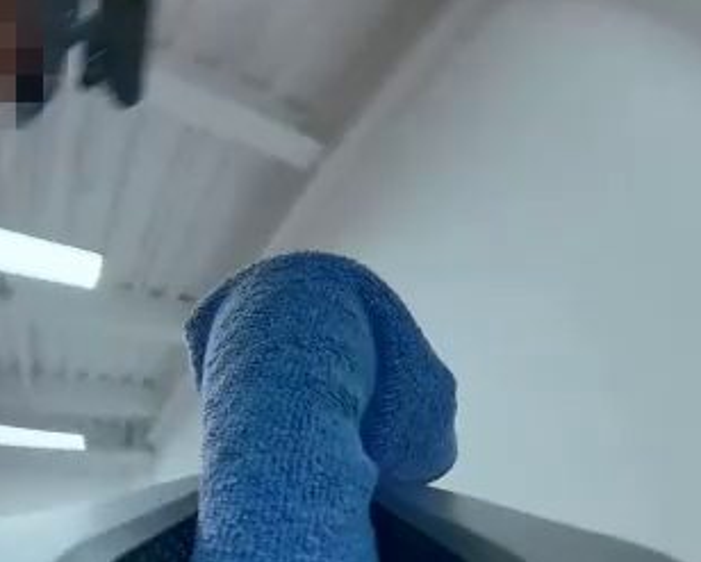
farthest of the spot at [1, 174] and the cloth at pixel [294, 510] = The spot at [1, 174]
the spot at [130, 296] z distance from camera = 2.28 meters
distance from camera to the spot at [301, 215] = 1.59 meters
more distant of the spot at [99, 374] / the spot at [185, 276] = The spot at [99, 374]
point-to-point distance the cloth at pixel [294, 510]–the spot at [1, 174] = 2.27 meters
